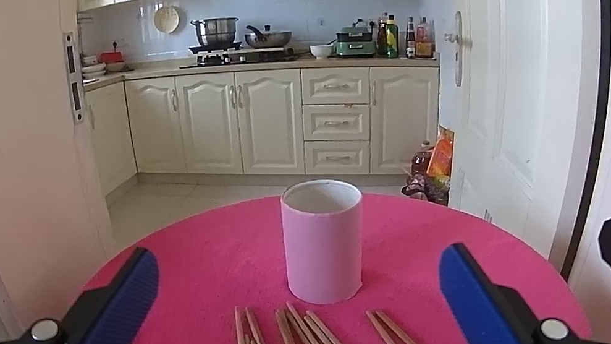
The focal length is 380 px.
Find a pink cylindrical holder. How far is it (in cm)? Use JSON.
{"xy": [322, 242], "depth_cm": 34.2}
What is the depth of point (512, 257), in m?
0.39
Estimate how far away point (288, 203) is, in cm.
37.0
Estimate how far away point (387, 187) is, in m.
2.21
